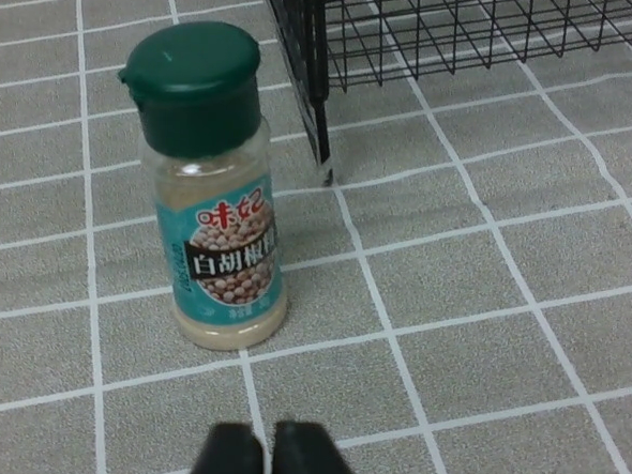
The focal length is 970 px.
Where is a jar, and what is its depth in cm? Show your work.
Location: (215, 198)
Edges: (156, 191), (271, 179)
Size in the image = sqrt((271 - 156)^2 + (191 - 179)^2) = 116 px
Physical size: about 3.4 cm
Depth = focal length * physical size / size in the image = 970 * 3.4 / 116 = 28.4 cm
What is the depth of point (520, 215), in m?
0.349
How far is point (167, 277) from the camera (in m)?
0.343
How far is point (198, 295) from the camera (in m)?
0.300
